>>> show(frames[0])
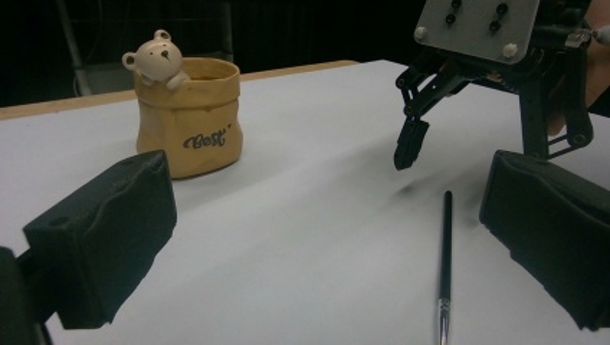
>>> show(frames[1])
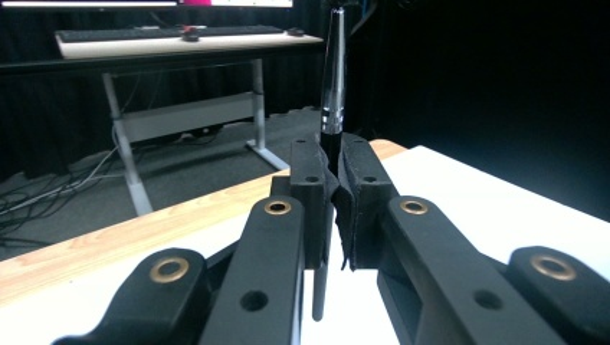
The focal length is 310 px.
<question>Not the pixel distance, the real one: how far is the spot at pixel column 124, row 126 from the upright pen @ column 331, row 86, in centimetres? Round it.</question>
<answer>166</answer>
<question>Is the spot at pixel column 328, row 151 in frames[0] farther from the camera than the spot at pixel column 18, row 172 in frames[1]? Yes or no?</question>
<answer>No</answer>
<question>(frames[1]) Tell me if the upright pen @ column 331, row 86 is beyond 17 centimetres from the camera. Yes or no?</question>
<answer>No</answer>
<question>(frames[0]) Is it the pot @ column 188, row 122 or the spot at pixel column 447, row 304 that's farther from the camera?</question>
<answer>pot @ column 188, row 122</answer>
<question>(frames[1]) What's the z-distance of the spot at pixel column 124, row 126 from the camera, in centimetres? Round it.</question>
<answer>149</answer>
